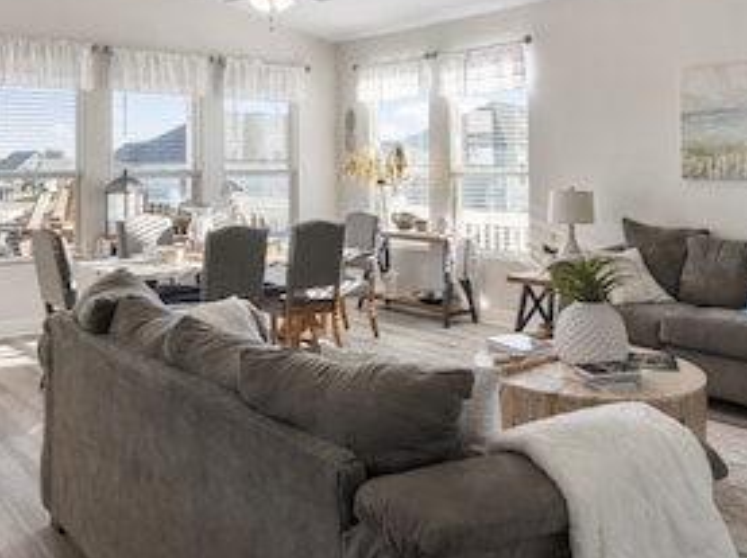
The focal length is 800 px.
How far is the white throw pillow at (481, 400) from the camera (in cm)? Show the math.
Opposite edges: (481, 351), (481, 447)
Actual size ~ 20.2 cm
Apparent size = 447 - 351 = 96 px
Distance = focal length * actual size / apparent size = 800 * 20.2 / 96 = 168.3 cm
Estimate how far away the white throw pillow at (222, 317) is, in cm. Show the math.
Opposite edges: (177, 307), (268, 339)
Actual size ~ 34.2 cm
Apparent size = sqrt((268 - 177)**2 + (339 - 307)**2) = 96 px
Distance = focal length * actual size / apparent size = 800 * 34.2 / 96 = 285.0 cm
